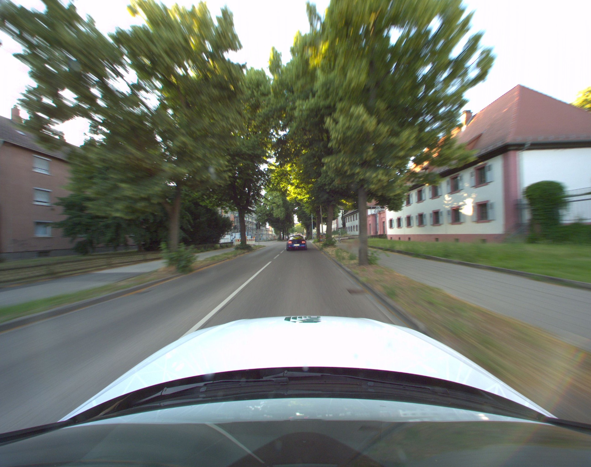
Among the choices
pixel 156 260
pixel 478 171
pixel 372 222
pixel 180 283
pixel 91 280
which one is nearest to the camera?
pixel 180 283

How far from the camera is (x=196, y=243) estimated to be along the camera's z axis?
2367 centimetres

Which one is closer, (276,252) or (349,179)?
(349,179)

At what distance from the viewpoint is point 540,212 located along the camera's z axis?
1352 cm

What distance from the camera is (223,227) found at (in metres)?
29.2

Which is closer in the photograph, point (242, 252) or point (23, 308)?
point (23, 308)

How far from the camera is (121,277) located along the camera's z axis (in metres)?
8.89

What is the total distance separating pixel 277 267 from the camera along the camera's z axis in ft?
34.3

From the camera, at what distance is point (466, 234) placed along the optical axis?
2004 cm

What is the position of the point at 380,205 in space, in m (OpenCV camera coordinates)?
(7.18, -2.36, 19.72)

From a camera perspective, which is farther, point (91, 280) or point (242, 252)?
point (242, 252)

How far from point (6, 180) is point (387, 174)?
89.0 feet

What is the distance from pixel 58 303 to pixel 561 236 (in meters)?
22.0

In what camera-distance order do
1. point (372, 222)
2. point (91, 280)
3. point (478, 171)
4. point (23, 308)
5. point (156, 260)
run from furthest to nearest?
1. point (372, 222)
2. point (478, 171)
3. point (156, 260)
4. point (91, 280)
5. point (23, 308)

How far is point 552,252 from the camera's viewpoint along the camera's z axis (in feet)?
29.3

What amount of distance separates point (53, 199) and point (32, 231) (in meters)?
3.38

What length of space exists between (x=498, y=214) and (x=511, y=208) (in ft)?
3.80

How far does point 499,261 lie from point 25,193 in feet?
104

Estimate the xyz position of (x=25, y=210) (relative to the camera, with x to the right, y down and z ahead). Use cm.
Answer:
(-2229, -175, 1797)

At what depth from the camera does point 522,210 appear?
15.5m

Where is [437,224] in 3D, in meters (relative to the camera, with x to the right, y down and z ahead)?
(15.19, -0.85, 24.41)

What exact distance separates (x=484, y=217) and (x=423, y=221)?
30.2 feet

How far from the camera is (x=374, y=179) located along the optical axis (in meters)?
8.03
